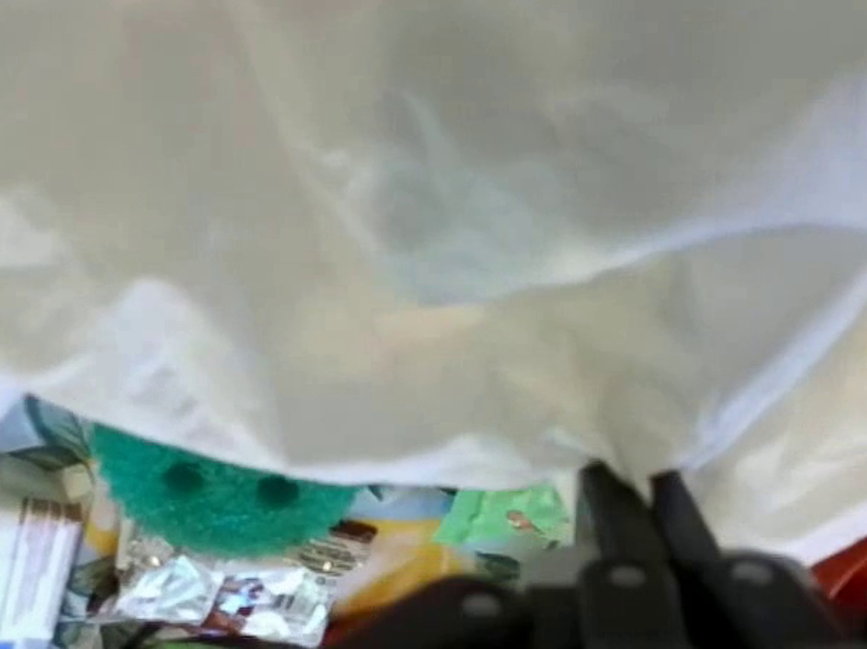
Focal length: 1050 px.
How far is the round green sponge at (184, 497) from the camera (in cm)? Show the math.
Physical span: about 8.0 cm
Edge pixels: (107, 479), (326, 531)
Span in pixels = sqrt((326 - 107)^2 + (531 - 479)^2) = 225 px
Depth = focal length * physical span / span in pixels = 1050 * 8.0 / 225 = 37.3 cm
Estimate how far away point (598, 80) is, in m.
0.135
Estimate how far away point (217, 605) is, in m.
0.446
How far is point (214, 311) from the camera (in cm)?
14.6
